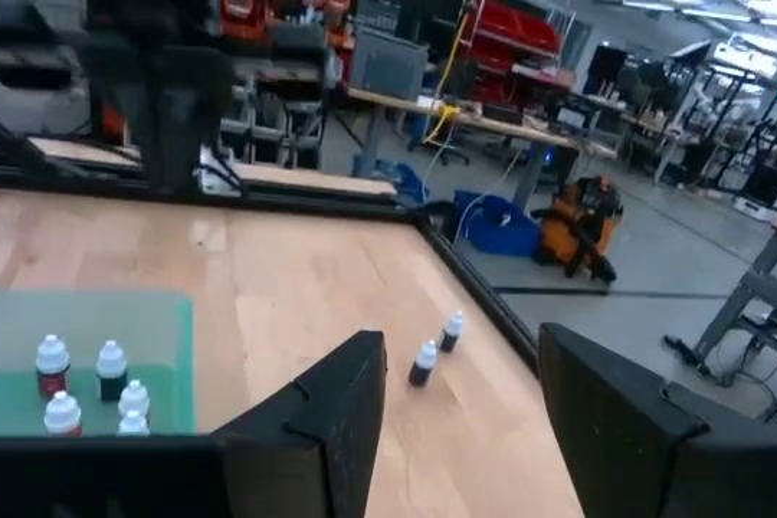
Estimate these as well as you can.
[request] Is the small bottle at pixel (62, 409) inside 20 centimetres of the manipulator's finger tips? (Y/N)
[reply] N
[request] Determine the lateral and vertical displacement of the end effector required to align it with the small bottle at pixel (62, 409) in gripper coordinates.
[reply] left 22.8 centimetres; down 12.7 centimetres
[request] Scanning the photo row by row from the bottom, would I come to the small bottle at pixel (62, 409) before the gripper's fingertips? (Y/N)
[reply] Y
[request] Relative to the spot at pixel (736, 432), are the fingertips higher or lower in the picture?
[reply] higher
